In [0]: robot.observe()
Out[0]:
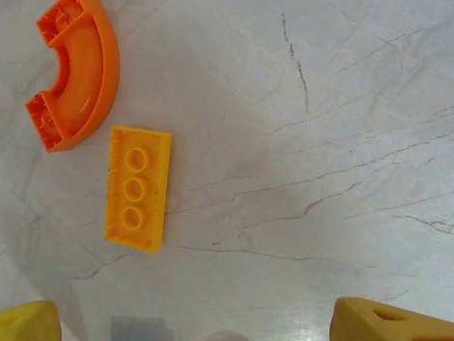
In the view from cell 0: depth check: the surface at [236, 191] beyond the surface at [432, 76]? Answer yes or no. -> Yes.
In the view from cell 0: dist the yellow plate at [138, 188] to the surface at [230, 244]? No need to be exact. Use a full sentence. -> The direct distance between the yellow plate at [138, 188] and the surface at [230, 244] works out to 6 cm.
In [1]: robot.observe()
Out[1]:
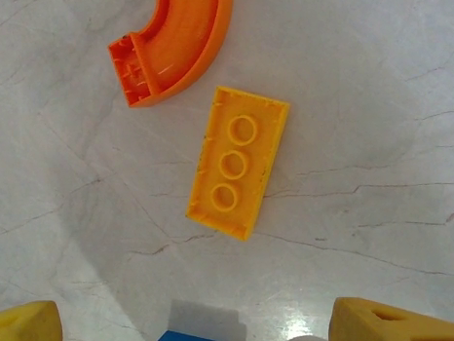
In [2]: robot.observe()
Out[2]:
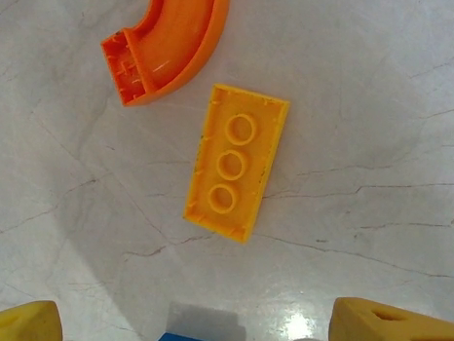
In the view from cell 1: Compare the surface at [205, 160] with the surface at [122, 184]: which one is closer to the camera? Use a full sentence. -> The surface at [205, 160] and the surface at [122, 184] differ in depth, and the closer of them is the surface at [205, 160].
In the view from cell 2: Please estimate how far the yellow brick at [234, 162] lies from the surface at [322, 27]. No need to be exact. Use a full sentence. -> Measured point to point, the yellow brick at [234, 162] and the surface at [322, 27] are 6 cm apart.
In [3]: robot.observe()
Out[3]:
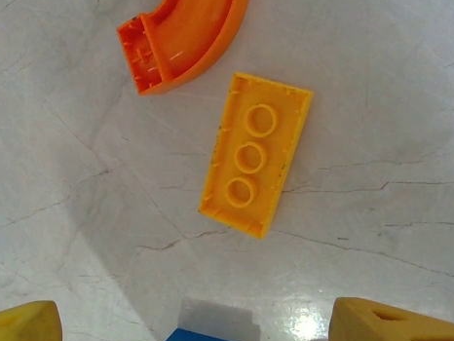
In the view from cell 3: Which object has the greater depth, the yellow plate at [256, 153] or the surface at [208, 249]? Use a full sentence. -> For the yellow plate at [256, 153] versus the surface at [208, 249], the deeper object is the surface at [208, 249].
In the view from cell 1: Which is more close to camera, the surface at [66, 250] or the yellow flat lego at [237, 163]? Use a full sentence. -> When the surface at [66, 250] and the yellow flat lego at [237, 163] are compared by distance to the camera, the closer is the yellow flat lego at [237, 163].
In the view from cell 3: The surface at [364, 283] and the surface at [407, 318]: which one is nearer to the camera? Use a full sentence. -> Of the surface at [364, 283] and the surface at [407, 318], the shallower in depth is the surface at [407, 318].
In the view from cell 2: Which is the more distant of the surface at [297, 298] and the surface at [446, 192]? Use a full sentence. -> Seen from the camera, of the surface at [297, 298] and the surface at [446, 192] the further one is the surface at [297, 298].
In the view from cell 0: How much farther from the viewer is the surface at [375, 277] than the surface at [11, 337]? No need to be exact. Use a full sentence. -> From the camera, the surface at [375, 277] is more distant than the surface at [11, 337] by 11 cm.
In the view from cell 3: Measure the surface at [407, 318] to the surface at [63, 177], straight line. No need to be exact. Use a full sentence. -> The distance of the surface at [407, 318] from the surface at [63, 177] is about 20 cm.
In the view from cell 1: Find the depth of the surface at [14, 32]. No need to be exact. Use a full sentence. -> Relative to the camera, the surface at [14, 32] sits at a depth of 22 cm.
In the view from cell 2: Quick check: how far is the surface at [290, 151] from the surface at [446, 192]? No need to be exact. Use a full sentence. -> The 3D distance between the surface at [290, 151] and the surface at [446, 192] comes to 6 cm.
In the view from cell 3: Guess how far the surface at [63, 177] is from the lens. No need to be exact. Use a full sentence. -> The range from the camera to the surface at [63, 177] is 22 cm.
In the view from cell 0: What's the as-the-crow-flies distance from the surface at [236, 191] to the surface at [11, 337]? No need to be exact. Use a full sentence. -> The direct distance between the surface at [236, 191] and the surface at [11, 337] works out to 14 cm.
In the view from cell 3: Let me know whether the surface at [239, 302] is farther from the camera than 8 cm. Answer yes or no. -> Yes.
